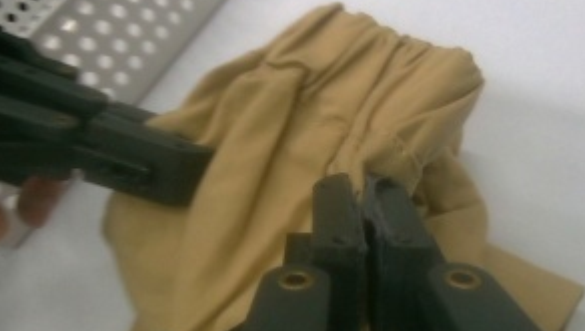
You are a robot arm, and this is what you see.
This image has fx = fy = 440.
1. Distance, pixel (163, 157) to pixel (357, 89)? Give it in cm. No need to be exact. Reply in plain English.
About 6 cm, straight-line.
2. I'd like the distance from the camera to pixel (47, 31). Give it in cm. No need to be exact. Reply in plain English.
Pixel (47, 31) sits about 26 cm away.
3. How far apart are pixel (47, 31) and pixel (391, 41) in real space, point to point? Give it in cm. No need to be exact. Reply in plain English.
It's about 21 cm.
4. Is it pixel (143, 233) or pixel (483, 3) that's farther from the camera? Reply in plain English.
Pixel (483, 3) sits farther back.
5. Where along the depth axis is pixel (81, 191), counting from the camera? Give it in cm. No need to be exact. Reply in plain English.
Estimated at 30 cm.
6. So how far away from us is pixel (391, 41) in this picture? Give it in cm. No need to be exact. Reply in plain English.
15 cm, roughly.
